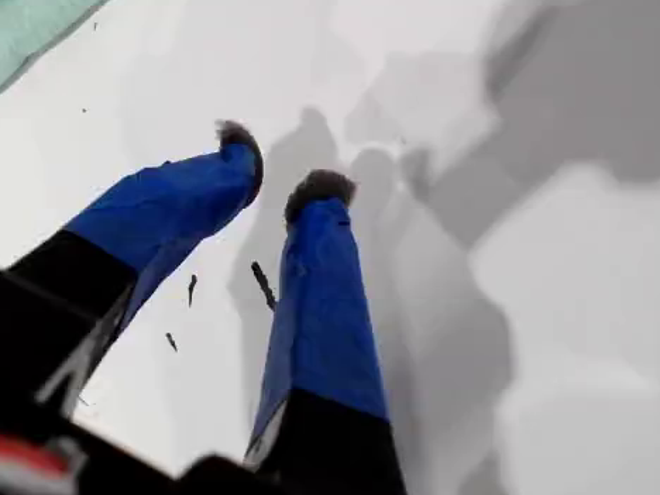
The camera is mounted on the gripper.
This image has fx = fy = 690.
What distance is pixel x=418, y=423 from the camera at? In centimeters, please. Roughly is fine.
The camera is 18 cm from pixel x=418, y=423.
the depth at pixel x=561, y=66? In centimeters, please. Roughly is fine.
About 16 cm.
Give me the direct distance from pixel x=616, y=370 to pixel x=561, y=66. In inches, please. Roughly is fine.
3 in or so.
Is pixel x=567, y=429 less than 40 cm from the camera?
Yes
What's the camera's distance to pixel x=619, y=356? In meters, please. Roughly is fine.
Around 0.16 m.
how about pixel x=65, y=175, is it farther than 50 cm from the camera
No
